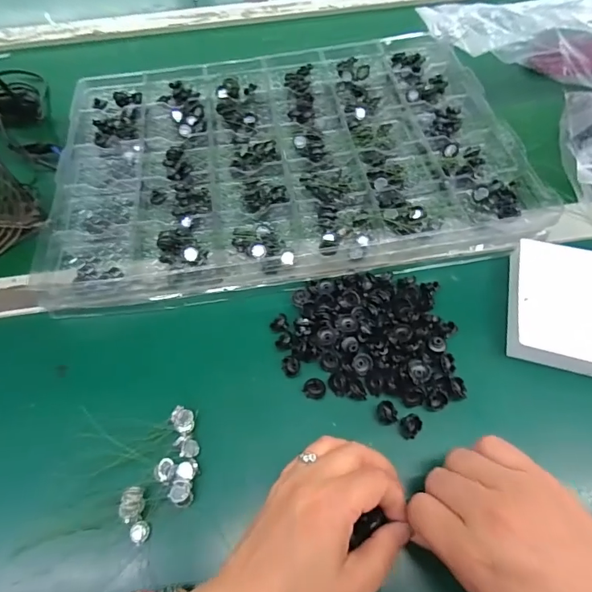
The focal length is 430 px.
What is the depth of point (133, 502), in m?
0.27
